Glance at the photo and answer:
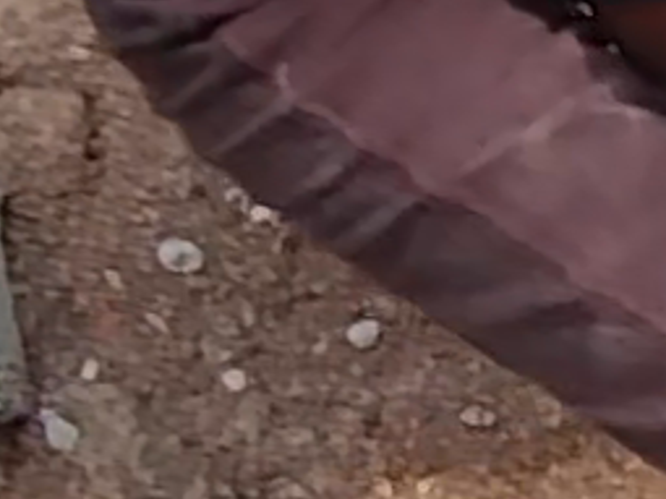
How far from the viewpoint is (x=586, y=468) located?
0.63 metres

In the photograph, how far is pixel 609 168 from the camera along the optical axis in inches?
13.04

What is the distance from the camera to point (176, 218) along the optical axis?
27.05 inches

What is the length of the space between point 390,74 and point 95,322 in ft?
1.18

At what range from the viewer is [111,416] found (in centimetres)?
65.1

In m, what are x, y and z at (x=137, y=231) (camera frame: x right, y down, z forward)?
(-0.082, -0.008, 0.687)

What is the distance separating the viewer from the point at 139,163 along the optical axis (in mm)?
697

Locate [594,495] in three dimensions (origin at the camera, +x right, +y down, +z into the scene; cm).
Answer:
(10.0, 9.4, 62.6)

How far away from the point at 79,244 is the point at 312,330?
4.11 inches

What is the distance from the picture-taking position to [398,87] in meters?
0.34

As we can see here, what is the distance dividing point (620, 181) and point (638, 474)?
31.9cm

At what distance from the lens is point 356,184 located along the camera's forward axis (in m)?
0.34

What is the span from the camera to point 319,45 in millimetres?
338

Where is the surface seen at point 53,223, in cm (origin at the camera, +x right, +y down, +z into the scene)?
(-11.7, -1.1, 68.9)

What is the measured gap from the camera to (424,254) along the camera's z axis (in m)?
0.35

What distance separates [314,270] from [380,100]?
341mm
